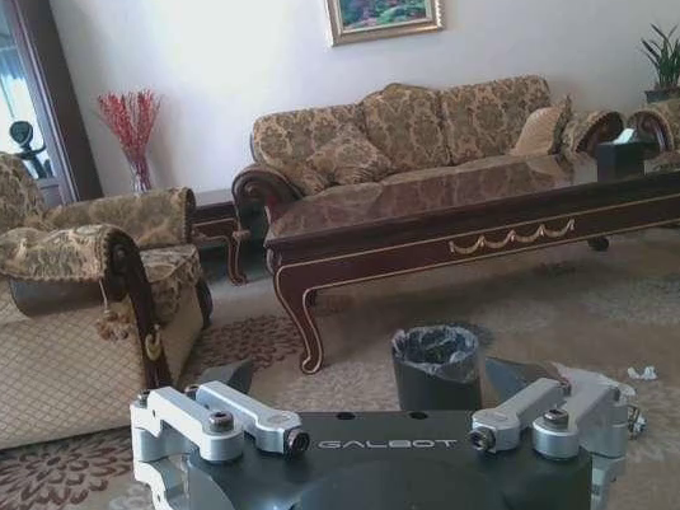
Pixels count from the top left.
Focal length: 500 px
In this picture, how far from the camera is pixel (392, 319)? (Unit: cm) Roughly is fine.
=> 214 centimetres
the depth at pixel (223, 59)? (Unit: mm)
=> 3448 millimetres
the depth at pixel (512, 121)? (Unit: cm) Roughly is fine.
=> 337 centimetres
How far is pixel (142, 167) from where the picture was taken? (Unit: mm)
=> 3405 millimetres
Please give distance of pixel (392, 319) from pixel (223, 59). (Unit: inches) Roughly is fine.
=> 91 inches
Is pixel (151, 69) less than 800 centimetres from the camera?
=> yep
